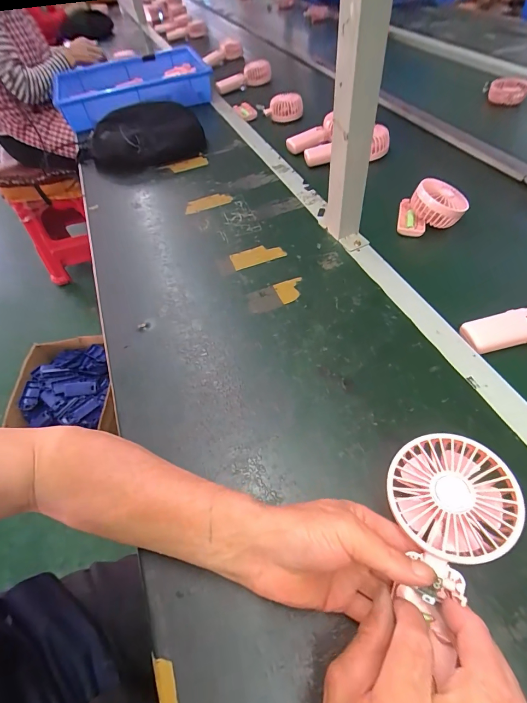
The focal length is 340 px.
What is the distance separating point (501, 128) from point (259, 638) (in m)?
1.345

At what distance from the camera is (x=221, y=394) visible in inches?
16.25

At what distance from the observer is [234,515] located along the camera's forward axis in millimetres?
262

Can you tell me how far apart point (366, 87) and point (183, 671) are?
0.615 m

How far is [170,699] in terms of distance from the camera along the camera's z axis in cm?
26.0

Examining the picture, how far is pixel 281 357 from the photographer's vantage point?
1.440ft

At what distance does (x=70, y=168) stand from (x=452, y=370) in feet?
4.882

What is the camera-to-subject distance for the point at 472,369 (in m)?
0.407

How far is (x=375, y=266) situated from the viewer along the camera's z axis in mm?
558

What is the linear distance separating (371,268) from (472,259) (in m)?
0.371

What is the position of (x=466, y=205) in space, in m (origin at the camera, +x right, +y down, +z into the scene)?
(0.338, -0.244, 0.566)

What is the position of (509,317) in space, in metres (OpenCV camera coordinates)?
(0.323, -0.045, 0.445)

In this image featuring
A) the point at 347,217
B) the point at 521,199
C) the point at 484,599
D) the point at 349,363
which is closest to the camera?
the point at 484,599

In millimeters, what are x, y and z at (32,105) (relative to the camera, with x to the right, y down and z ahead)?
(-774, -825, 1135)

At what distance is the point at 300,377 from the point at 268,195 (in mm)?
433

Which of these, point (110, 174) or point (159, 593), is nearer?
point (159, 593)

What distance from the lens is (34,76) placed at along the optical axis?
106.9 cm

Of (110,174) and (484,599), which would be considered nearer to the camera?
(484,599)

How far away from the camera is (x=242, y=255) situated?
0.572 m

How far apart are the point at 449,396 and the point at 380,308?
0.151 meters

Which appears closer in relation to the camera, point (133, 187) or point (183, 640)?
point (183, 640)

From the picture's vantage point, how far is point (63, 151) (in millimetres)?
1219

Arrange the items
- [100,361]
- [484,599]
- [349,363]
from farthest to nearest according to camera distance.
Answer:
[100,361], [349,363], [484,599]
